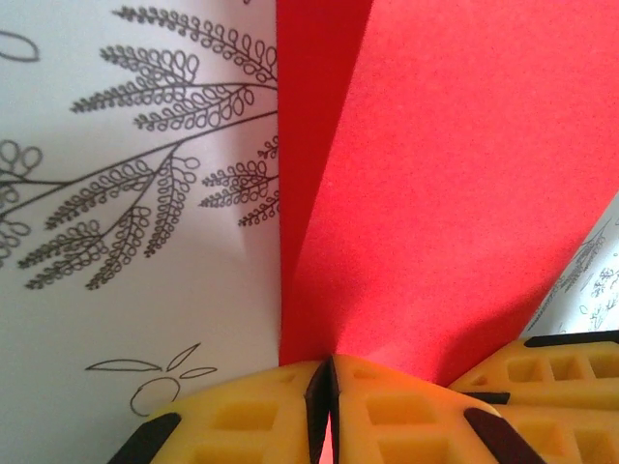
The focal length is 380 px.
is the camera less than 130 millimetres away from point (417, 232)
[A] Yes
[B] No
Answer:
A
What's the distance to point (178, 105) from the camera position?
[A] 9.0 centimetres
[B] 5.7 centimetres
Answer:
B
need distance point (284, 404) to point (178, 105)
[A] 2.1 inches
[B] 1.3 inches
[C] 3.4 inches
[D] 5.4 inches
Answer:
A
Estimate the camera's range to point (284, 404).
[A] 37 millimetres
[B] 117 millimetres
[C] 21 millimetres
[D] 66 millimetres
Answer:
D
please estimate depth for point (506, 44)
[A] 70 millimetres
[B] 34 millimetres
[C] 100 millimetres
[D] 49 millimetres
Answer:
A
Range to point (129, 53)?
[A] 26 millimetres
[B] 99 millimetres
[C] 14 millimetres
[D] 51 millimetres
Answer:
D
